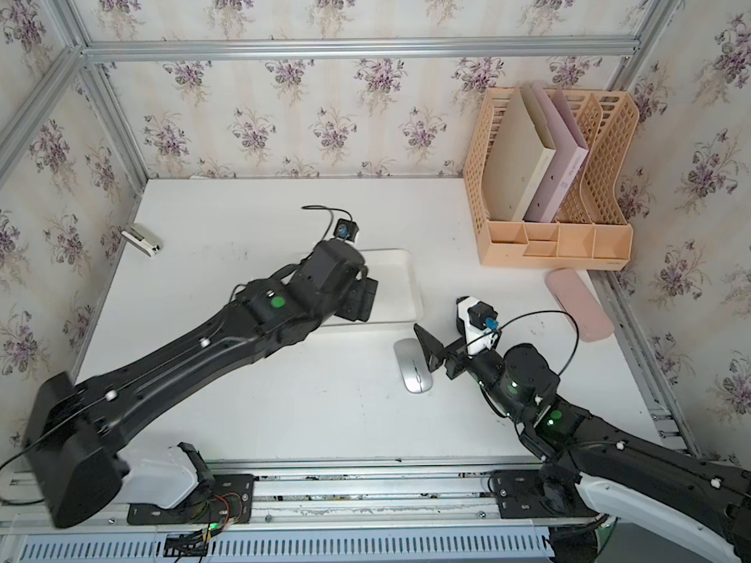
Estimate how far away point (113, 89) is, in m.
1.049
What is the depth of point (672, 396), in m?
0.906
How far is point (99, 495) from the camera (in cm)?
42.2
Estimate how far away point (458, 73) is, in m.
1.057
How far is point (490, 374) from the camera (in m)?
0.688
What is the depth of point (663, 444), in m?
0.808
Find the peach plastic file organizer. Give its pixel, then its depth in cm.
(591, 228), 101.5 cm
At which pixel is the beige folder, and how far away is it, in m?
(517, 156), 1.018 m
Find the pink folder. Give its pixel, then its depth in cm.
(569, 157), 88.2 cm
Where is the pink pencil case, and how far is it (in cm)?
(571, 291), 98.7 cm
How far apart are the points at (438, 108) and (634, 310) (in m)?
0.657
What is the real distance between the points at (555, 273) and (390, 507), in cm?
60.5
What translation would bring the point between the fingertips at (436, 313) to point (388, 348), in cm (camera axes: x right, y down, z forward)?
-7.0, 9.8, 12.9
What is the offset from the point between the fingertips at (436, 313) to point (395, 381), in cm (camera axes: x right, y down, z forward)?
-6.2, 14.9, 8.4
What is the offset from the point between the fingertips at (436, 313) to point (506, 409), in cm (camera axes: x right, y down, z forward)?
7.8, 11.5, -12.8
